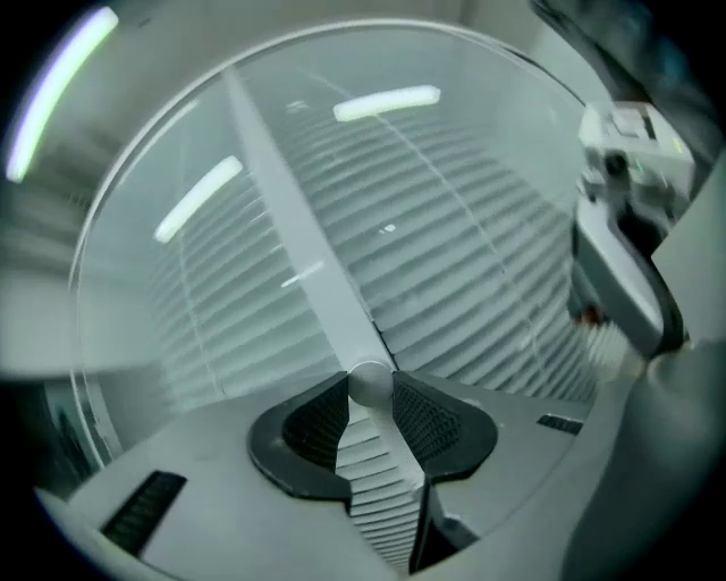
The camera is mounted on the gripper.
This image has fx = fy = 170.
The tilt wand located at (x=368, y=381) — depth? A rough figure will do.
That's 10 cm.
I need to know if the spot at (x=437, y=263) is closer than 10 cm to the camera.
No
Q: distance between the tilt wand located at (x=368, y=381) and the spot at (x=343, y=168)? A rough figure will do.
That's roughly 21 cm.
